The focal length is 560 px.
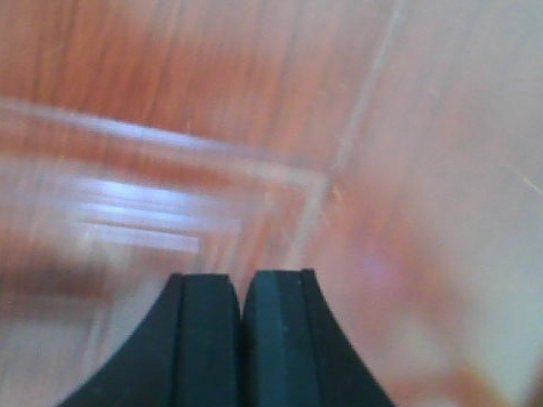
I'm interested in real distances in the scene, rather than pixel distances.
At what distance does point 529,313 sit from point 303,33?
5.30 inches

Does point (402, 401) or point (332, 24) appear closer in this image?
point (332, 24)

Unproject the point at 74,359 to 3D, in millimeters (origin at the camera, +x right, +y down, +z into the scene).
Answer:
(-55, 43, 160)

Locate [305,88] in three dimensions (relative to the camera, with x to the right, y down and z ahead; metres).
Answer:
(0.009, -0.029, 0.143)

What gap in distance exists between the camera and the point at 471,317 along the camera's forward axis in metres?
0.20

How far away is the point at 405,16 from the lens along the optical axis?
0.14 metres

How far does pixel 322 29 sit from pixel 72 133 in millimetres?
65

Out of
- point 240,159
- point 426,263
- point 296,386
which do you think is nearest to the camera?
point 296,386

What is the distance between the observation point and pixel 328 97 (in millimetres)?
146

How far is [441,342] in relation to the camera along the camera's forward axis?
20.3 centimetres

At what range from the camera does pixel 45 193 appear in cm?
13.6

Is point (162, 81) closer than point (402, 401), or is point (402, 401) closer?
point (162, 81)

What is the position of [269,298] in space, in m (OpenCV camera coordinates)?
(0.000, 0.016, 0.099)

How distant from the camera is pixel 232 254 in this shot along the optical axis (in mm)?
163

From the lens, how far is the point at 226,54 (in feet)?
0.44

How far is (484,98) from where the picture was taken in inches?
6.31

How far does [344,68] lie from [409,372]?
0.11 metres

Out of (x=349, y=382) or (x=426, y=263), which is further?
(x=426, y=263)

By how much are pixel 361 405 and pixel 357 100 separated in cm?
9.0

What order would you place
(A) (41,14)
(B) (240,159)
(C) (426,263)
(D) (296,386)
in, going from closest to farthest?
1. (D) (296,386)
2. (A) (41,14)
3. (B) (240,159)
4. (C) (426,263)

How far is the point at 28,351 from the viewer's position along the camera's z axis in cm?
15.4

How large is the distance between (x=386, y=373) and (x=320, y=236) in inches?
2.53
